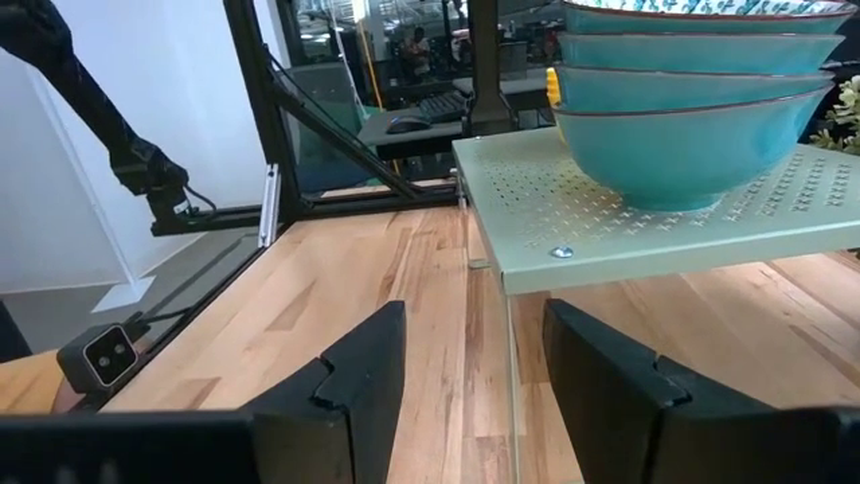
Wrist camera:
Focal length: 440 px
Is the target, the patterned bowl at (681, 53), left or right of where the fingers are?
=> right
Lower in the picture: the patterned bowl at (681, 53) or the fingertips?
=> the fingertips
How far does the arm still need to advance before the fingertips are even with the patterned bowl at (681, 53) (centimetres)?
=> 8.5 centimeters
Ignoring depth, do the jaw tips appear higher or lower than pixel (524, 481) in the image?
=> higher
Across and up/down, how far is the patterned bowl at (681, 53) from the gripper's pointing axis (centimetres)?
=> right: 8.2 centimeters, then up: 6.5 centimeters
